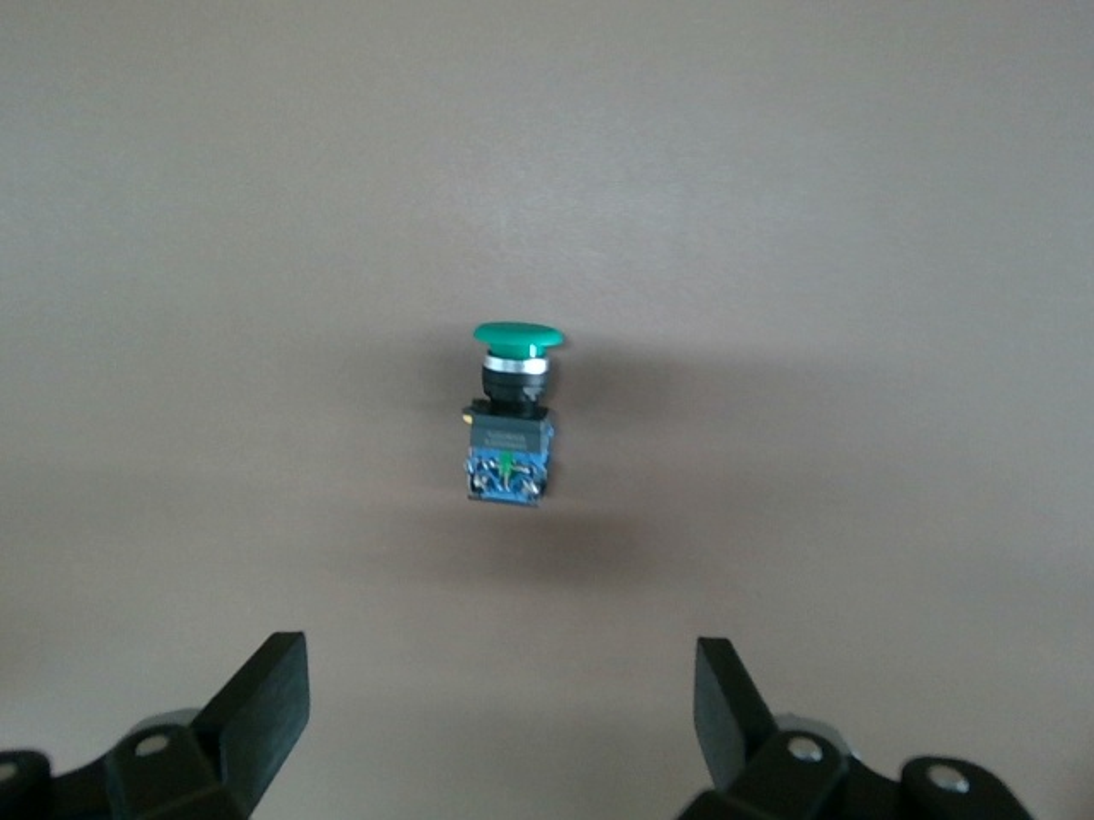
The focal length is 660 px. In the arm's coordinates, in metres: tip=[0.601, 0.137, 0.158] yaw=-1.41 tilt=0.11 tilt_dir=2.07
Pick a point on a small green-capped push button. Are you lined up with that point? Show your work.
Small green-capped push button: at (515, 340)
Where the gripper would land: (558, 486)
Gap right in the image: about -0.014 m
Gap up in the image: about 0.072 m
Image right, in the arm's axes = (cos(yaw), sin(yaw)) = (cos(-1.41), sin(-1.41)) = (0.160, -0.987)
Image up, in the arm's axes = (-sin(yaw), cos(yaw)) = (0.987, 0.160)
Move = gap right * image right + gap up * image up = -0.014 * (0.160, -0.987) + 0.072 * (0.987, 0.160) = (0.069, 0.025) m
Target = tip + move = (0.601, 0.137) + (0.069, 0.025) = (0.670, 0.162) m
Distance to move = sqrt(0.069^2 + 0.025^2) = 0.073 m
Lined up (within 0.02 m)? 0.073 >= 0.02, so no
